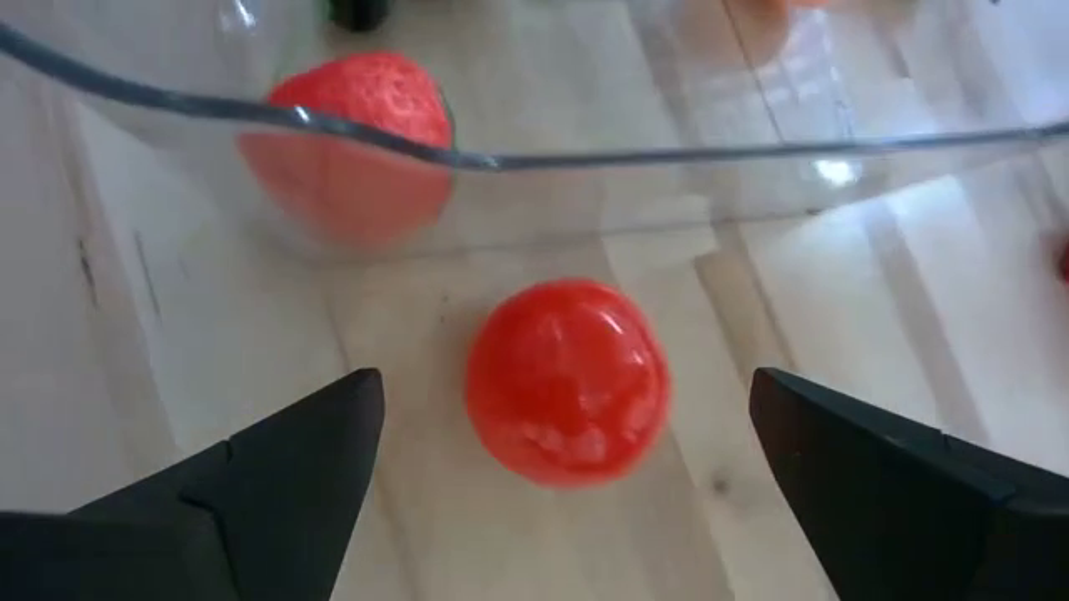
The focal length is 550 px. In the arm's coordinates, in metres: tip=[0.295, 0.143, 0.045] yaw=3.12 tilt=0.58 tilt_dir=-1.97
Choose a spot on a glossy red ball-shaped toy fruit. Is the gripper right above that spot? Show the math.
Glossy red ball-shaped toy fruit: pixel (570, 381)
Going straight down, the gripper lands at: (554, 391)
Gap right in the picture ~ 0.004 m
Gap up in the picture ~ 0.002 m
Picture right, in the arm's axes = (cos(yaw), sin(yaw)) = (cos(3.12), sin(3.12)) = (-1.000, 0.022)
Picture up, in the arm's axes = (-sin(yaw), cos(yaw)) = (-0.022, -1.000)
Move = gap right * picture right + gap up * picture up = 0.004 * (-1.000, 0.022) + 0.002 * (-0.022, -1.000) = (-0.004, -0.002) m
Goal = tip + move = (0.295, 0.143) + (-0.004, -0.002) = (0.291, 0.141) m
Distance to move = sqrt((-0.004)**2 + (-0.002)**2) = 0.004 m
Lined up (within 0.02 m)? 0.004 < 0.02, so yes
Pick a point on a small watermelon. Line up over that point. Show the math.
Small watermelon: pixel (361, 192)
Going straight down, the gripper lands at: (554, 391)
Gap right in the picture ~ -0.046 m
Gap up in the picture ~ 0.045 m
Picture right, in the arm's axes = (cos(yaw), sin(yaw)) = (cos(3.12), sin(3.12)) = (-1.000, 0.022)
Picture up, in the arm's axes = (-sin(yaw), cos(yaw)) = (-0.022, -1.000)
Move = gap right * picture right + gap up * picture up = -0.046 * (-1.000, 0.022) + 0.045 * (-0.022, -1.000) = (0.045, -0.046) m
Goal = tip + move = (0.295, 0.143) + (0.045, -0.046) = (0.340, 0.097) m
Distance to move = sqrt(0.045**2 + (-0.046)**2) = 0.064 m
Already lined up (within 0.02 m)? 0.064 >= 0.02, so no
